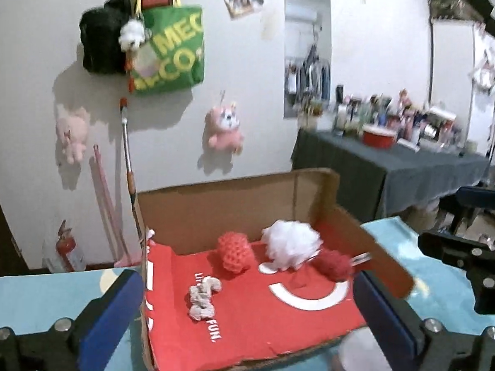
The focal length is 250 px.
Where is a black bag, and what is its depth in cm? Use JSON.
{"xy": [102, 35], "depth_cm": 70.0}
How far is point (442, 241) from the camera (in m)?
0.13
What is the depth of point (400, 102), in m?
1.40
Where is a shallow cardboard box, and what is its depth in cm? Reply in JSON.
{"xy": [230, 210], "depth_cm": 44.3}
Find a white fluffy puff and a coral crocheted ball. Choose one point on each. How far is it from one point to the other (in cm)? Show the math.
White fluffy puff: at (290, 242), depth ≈ 40.5 cm
Coral crocheted ball: at (233, 250), depth ≈ 39.1 cm
Difference in the image plane ≈ 9.2 cm
Depth difference = 40.5 - 39.1 = 1.4 cm
Straight-line distance = √(difference in the image plane² + depth difference²) = √(9.2² + 1.4²) = 9.3 cm
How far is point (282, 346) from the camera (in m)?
0.28
